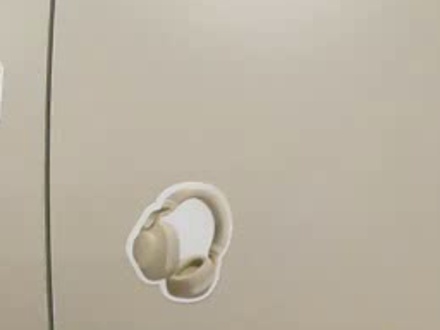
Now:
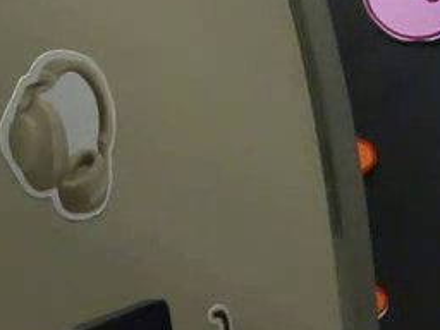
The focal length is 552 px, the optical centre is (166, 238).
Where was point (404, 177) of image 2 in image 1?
out of view
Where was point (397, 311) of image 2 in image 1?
out of view
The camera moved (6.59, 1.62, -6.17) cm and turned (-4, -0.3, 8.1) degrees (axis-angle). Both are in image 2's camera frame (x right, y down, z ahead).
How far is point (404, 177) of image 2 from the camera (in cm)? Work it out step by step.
In image 1: out of view, so can't triangulate
Depth by eye: about 59.3 cm
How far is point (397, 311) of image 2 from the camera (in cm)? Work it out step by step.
In image 1: out of view, so can't triangulate
Depth by eye: about 59.8 cm
